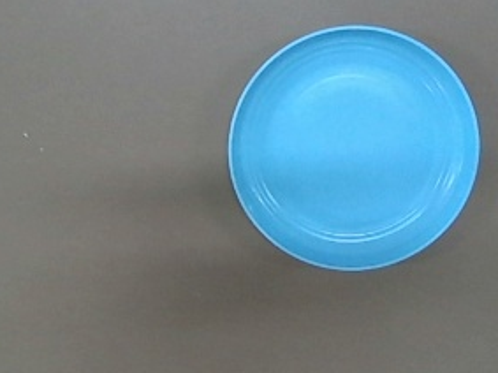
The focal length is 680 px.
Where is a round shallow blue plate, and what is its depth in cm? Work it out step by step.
Location: (356, 125)
Edge pixels: (229, 148), (479, 148)
Size in the image = 479 − 229 = 250 px
Real size ≈ 19.6 cm
Distance = focal length × real size / size in the image = 680 × 19.6 / 250 = 53.3 cm
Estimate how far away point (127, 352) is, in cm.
60.5
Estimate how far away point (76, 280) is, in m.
0.59
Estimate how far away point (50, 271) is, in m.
0.59
